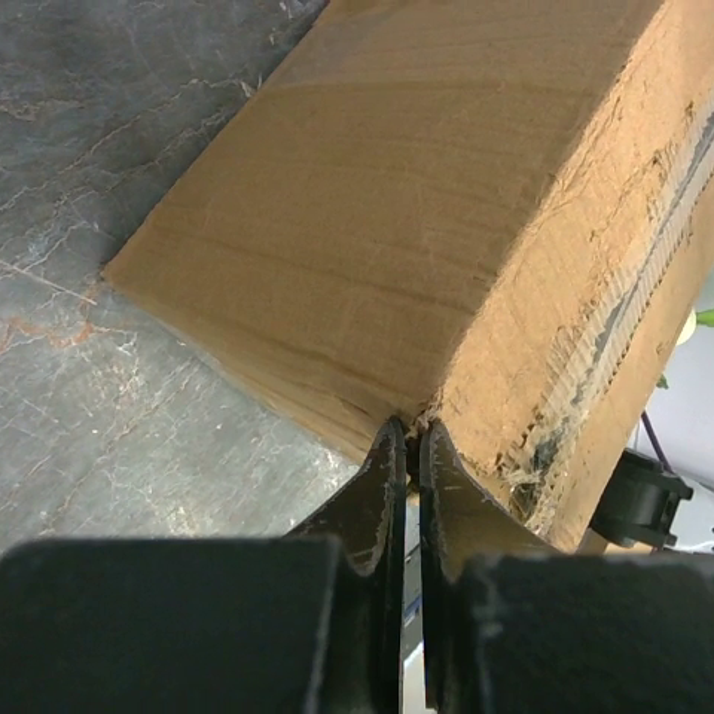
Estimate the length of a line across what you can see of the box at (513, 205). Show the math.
Real size ≈ 22.4 cm
Opposite edges: (265, 85), (696, 294)
Size in pixels = √((696 - 265)² + (294 - 85)²) = 479 px
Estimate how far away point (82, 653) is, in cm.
3.0
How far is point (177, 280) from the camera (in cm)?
20.7
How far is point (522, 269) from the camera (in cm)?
15.3
